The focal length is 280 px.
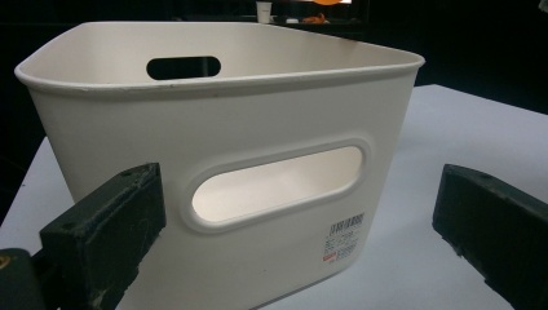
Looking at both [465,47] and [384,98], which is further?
[465,47]

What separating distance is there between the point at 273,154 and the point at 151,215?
0.06 m

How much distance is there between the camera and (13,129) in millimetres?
991

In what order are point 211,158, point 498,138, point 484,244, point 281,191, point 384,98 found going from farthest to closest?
1. point 498,138
2. point 281,191
3. point 384,98
4. point 211,158
5. point 484,244

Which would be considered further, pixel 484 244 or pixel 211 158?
pixel 211 158

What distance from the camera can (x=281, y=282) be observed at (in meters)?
0.17

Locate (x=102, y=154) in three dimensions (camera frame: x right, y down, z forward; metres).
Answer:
(-0.059, 0.000, 0.097)

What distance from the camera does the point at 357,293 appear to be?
0.18m

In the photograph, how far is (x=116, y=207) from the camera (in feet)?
0.21

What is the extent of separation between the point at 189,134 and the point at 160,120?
0.01 meters

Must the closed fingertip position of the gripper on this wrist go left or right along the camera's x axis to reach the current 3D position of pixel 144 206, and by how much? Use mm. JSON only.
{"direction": "left", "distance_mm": 45}

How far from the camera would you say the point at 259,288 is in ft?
0.53

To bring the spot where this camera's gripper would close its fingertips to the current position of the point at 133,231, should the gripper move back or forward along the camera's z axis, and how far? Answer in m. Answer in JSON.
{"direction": "back", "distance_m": 0.042}

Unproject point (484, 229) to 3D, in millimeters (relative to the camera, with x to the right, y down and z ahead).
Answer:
(48, 17, 63)

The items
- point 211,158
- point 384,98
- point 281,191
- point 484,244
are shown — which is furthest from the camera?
point 281,191

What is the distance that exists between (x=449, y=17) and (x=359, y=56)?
1361mm

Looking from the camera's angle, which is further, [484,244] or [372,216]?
[372,216]

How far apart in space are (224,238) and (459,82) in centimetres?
142.5

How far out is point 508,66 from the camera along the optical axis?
1054mm

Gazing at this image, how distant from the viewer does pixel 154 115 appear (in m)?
0.10

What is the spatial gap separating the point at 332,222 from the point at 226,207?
122mm

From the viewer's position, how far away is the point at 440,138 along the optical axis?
0.42 metres

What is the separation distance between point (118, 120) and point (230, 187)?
199 mm

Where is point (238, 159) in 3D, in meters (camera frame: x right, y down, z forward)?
(-0.014, 0.002, 0.117)

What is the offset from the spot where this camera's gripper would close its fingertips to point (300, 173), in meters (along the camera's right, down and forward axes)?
(0.018, 0.013, 0.173)

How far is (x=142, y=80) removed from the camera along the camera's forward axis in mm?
308

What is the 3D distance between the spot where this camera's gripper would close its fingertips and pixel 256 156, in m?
0.02
